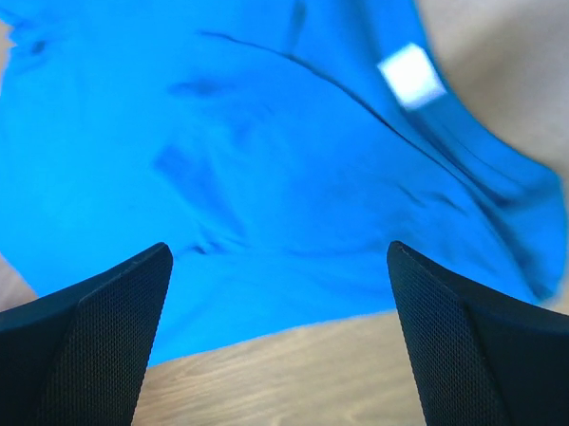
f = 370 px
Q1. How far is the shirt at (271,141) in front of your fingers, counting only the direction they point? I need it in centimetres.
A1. about 11 centimetres

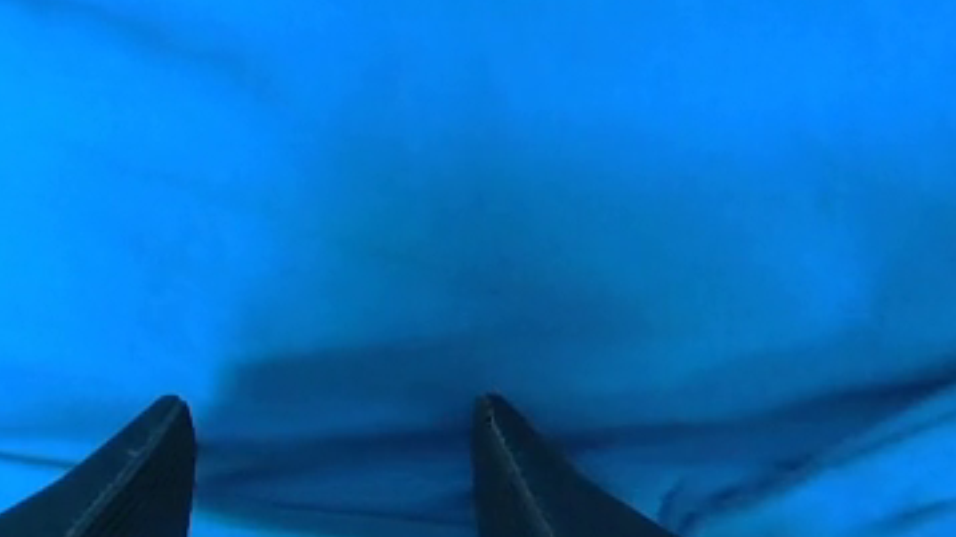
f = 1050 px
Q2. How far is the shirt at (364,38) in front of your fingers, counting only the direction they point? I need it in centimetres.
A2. about 3 centimetres

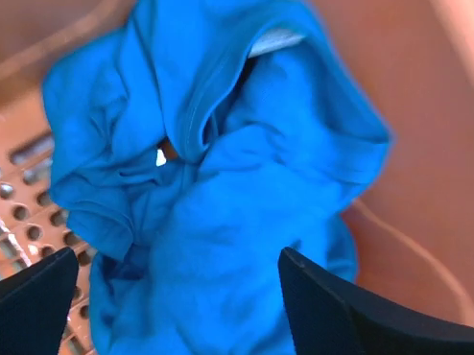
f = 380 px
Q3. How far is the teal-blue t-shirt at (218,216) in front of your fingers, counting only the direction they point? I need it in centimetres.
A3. about 3 centimetres

